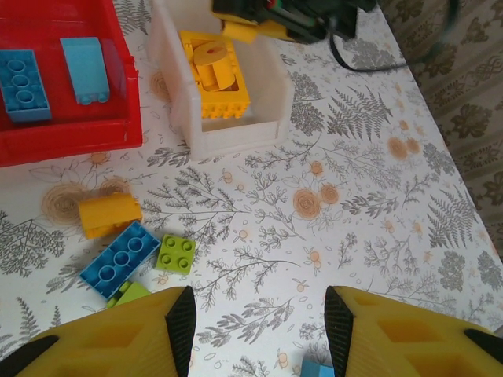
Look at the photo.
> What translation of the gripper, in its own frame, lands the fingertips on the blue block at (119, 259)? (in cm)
left 11.9 centimetres, down 9.8 centimetres, forward 14.1 centimetres
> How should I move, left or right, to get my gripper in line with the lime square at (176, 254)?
left
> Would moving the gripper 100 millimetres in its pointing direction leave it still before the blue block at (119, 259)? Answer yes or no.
yes
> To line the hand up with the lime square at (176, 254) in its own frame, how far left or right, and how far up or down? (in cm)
left 7.5 centimetres, down 10.6 centimetres
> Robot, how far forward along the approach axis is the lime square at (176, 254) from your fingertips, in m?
0.159 metres
